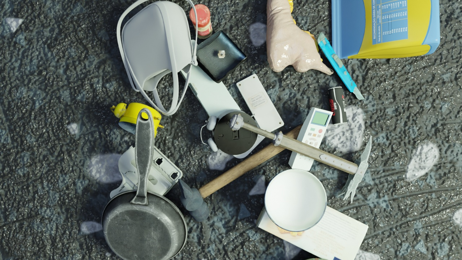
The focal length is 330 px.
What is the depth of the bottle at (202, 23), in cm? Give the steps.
Edges: (195, 5), (208, 36)
Physical size across the line of sight ≈ 7.5 cm
Size in pixels = √((208 - 195)² + (36 - 5)²) = 34 px
Depth = focal length · physical size / size in pixels = 330 · 7.5 / 34 = 72.8 cm
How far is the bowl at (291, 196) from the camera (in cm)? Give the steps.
Edges: (295, 168), (295, 231)
Physical size across the line of sight ≈ 12.3 cm
Size in pixels = 231 - 168 = 63 px
Depth = focal length · physical size / size in pixels = 330 · 12.3 / 63 = 64.4 cm
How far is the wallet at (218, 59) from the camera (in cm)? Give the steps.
Edges: (203, 41), (232, 71)
Physical size across the line of sight ≈ 9.3 cm
Size in pixels = √((232 - 203)² + (71 - 41)²) = 42 px
Depth = focal length · physical size / size in pixels = 330 · 9.3 / 42 = 73.1 cm
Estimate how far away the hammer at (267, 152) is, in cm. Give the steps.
Edges: (179, 184), (300, 128)
Physical size across the line of sight ≈ 28.6 cm
Size in pixels = √((300 - 179)² + (184 - 128)²) = 133 px
Depth = focal length · physical size / size in pixels = 330 · 28.6 / 133 = 71.0 cm
